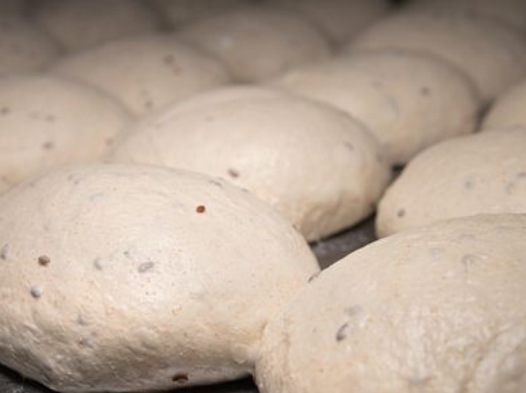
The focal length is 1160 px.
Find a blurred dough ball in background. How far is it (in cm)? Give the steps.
Location: (271, 154)
Endpoints: (141, 122), (384, 184)
Span in the image = √((384 − 141)² + (184 − 122)²) = 251 px
Actual span ≈ 8.9 cm
Distance = focal length × actual span ÷ span in the image = 1160 × 8.9 ÷ 251 = 41.1 cm
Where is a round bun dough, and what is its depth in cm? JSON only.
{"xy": [126, 280], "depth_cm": 33.0}
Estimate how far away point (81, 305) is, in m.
0.328
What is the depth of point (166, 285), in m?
0.330
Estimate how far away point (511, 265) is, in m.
0.306
